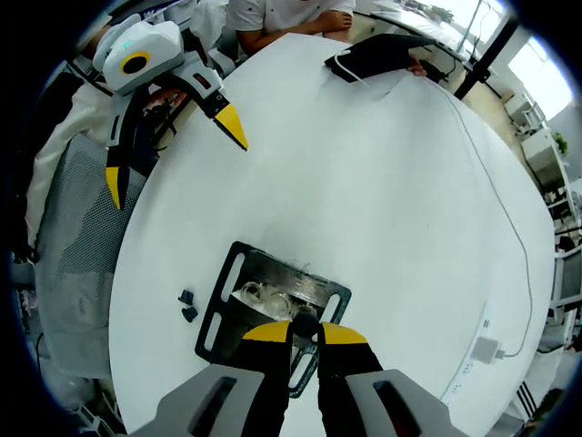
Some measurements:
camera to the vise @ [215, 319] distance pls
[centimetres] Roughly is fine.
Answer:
19 cm.
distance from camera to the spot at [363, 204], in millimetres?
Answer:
214 mm.
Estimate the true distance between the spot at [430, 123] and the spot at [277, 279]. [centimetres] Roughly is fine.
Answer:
35 cm.
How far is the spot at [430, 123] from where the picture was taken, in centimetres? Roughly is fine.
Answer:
25 cm.
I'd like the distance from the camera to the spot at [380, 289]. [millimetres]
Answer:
197 mm.
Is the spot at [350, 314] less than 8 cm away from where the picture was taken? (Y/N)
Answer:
N.
